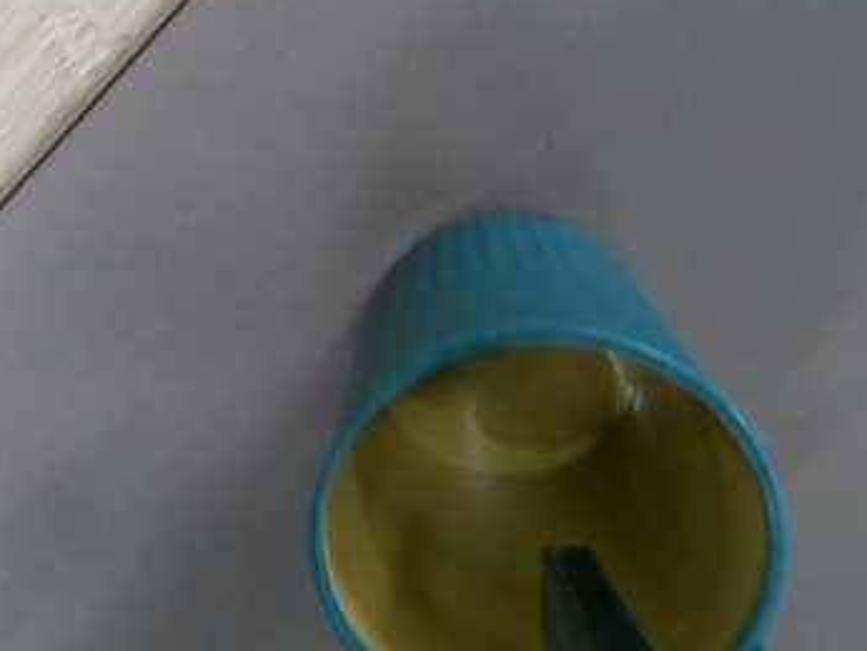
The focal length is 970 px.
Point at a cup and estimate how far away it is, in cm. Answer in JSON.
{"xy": [529, 411], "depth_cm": 26.2}
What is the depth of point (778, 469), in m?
0.26
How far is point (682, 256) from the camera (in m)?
0.25
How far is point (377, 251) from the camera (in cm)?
25.9
